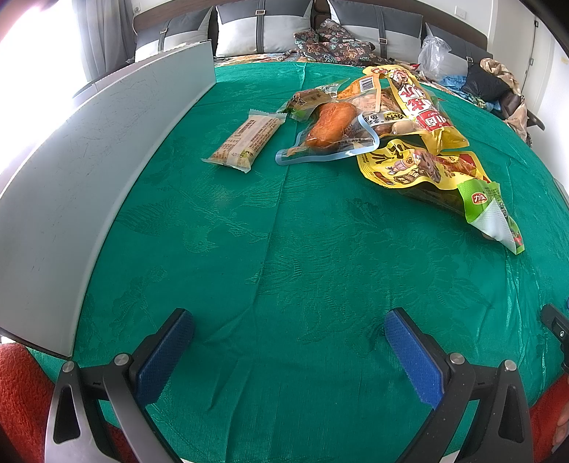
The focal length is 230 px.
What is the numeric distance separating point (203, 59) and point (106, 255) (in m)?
0.349

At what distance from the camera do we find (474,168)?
15.2 centimetres

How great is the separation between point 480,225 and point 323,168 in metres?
0.139

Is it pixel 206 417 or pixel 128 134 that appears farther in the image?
pixel 128 134

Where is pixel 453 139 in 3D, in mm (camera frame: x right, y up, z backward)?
(166, 94, -163)

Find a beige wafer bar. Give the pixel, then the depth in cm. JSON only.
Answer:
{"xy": [246, 142], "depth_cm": 18.3}

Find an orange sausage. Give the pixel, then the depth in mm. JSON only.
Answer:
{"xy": [330, 131], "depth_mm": 164}

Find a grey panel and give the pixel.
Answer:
(83, 170)

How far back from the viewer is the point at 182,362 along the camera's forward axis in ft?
0.310

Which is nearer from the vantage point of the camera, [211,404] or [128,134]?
[211,404]

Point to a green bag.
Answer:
(489, 213)

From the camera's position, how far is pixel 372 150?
0.147 m

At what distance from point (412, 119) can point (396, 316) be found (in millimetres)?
193

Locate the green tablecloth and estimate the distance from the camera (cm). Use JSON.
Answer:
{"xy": [284, 250], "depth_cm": 13.5}

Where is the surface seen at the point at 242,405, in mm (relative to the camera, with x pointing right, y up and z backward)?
(-21, -82, -82)

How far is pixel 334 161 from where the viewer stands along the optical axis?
187 mm

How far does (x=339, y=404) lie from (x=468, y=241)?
15.3cm

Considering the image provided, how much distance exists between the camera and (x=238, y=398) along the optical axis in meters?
0.085

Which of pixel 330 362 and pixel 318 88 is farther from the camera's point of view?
pixel 318 88

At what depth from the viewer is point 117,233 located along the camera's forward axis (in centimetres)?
14.7

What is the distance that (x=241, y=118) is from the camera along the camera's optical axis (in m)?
0.246

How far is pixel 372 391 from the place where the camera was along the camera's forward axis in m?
0.084
